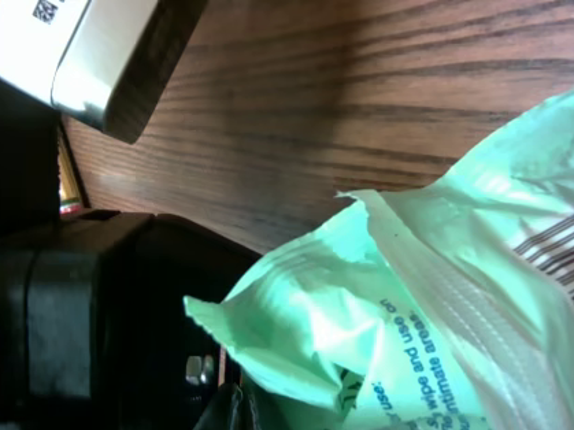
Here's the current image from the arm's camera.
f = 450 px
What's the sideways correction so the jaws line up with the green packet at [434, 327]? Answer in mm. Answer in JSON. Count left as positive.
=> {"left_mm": -31}
